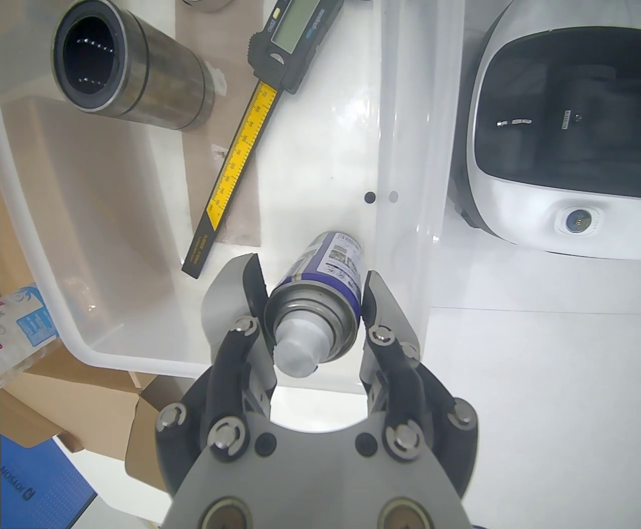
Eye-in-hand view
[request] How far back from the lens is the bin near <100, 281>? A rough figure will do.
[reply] 15 cm
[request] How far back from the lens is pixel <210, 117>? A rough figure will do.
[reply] 16 cm
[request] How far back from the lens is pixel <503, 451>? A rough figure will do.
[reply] 121 cm
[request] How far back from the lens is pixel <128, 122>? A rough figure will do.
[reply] 17 cm
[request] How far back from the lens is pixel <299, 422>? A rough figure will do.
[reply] 27 cm
